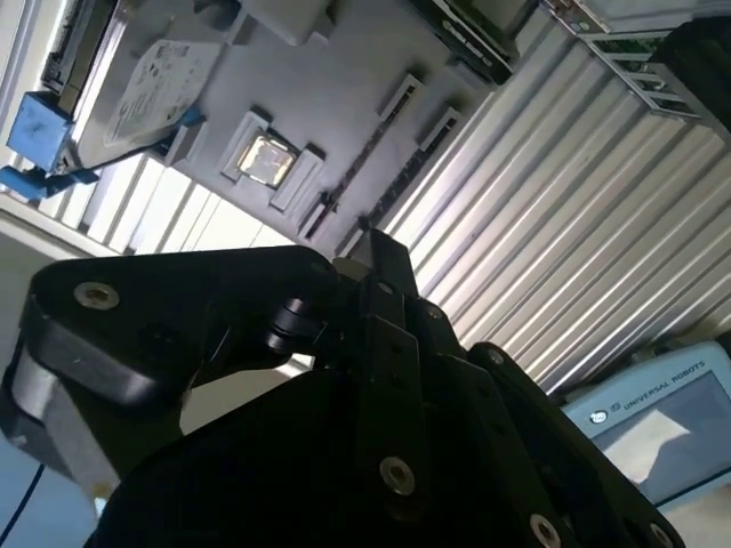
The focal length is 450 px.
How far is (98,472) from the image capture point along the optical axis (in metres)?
0.065

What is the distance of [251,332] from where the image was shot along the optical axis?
108 mm

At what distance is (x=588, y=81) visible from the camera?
33.1cm

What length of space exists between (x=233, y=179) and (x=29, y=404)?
0.286 metres

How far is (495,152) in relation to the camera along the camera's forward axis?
13.91 inches

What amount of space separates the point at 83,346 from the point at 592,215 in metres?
0.394

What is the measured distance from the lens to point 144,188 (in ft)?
1.181

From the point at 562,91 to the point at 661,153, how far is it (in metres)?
0.100

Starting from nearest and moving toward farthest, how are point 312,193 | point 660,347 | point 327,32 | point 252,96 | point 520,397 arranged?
point 520,397
point 327,32
point 252,96
point 312,193
point 660,347

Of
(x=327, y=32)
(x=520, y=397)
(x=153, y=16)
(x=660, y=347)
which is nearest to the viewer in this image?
(x=520, y=397)

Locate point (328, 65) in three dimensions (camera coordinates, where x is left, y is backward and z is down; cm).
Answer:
(2.6, -31.6, -14.6)

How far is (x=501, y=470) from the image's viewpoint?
0.070m

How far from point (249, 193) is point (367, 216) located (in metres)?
0.094

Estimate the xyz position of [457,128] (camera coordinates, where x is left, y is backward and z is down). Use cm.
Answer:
(-6.6, -31.9, -10.3)

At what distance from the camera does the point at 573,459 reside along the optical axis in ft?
0.293

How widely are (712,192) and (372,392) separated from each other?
1.383 feet

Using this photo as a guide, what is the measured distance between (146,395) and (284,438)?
0.073 ft

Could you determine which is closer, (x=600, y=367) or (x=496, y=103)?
(x=496, y=103)

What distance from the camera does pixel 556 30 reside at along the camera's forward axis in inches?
12.43

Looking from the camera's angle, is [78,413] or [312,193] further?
[312,193]

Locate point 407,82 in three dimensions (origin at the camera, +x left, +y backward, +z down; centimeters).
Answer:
(-2.9, -30.4, -12.9)

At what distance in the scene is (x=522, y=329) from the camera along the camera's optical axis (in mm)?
430

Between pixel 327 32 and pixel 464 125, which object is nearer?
pixel 327 32
